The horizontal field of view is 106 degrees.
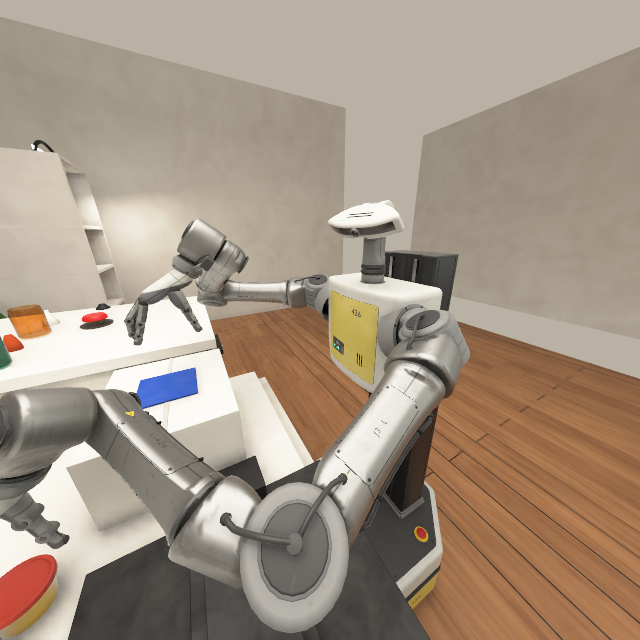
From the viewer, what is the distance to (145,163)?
9.468ft

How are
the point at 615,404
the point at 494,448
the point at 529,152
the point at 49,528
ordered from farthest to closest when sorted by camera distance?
the point at 529,152 > the point at 615,404 > the point at 494,448 > the point at 49,528

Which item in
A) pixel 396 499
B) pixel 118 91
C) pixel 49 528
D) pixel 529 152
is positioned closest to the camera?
pixel 49 528

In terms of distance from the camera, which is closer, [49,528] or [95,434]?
[95,434]

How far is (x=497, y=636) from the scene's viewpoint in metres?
0.807

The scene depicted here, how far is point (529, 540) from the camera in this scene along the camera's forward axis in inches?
41.55

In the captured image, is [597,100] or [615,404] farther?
[597,100]

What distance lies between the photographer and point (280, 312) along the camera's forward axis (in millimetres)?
4130

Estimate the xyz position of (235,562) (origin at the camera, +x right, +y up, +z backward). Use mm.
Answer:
(-78, -225, -222)

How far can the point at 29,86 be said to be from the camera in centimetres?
232.9

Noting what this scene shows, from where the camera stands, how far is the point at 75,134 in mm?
2558

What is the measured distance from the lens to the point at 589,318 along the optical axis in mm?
3299

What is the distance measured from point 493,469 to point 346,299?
1493mm

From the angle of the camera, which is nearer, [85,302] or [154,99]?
[85,302]

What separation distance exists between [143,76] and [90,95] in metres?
0.590

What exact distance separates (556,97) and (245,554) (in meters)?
5.456

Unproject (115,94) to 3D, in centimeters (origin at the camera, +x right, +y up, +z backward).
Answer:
(-223.5, 246.5, -260.9)

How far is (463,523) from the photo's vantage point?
3.674 feet

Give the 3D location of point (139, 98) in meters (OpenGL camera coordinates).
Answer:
(-2.044, 2.509, -2.703)

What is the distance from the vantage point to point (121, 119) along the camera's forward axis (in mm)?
2685

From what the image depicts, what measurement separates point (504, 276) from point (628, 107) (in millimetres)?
2202

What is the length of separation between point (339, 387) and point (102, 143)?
3.704 meters

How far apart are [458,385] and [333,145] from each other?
156.88 inches
